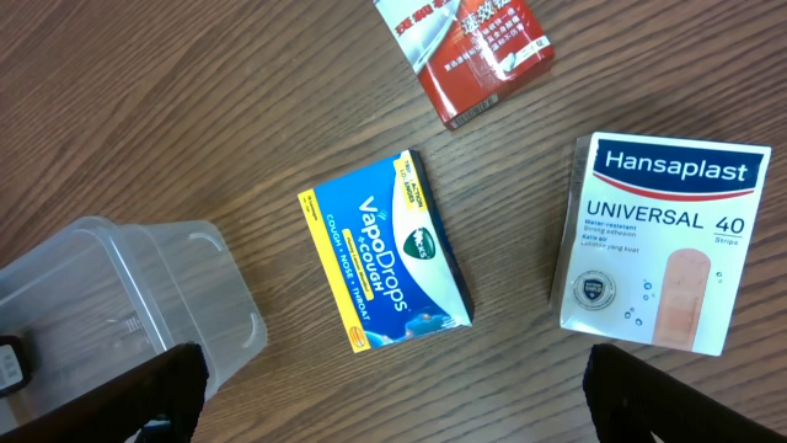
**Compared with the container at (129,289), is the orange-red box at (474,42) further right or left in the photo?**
right

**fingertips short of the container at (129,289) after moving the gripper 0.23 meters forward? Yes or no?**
no

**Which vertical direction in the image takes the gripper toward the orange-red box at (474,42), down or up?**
up

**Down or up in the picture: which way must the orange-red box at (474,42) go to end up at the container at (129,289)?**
down

